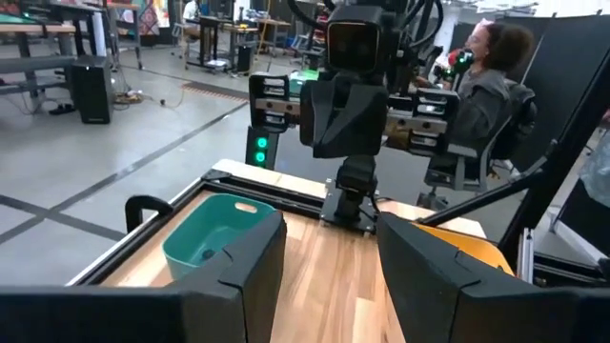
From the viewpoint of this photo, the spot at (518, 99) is 6.1 ft away.
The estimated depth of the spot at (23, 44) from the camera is 10.3 ft.
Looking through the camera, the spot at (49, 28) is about 9.8 ft away.
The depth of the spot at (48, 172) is 7.6 ft.
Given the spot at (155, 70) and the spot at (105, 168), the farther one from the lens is the spot at (155, 70).
